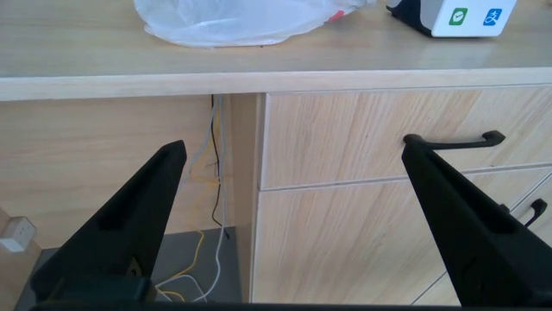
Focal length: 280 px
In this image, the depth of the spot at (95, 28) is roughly 289 mm.
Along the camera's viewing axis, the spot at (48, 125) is 758 mm out.
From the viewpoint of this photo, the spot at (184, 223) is 1122 mm away.
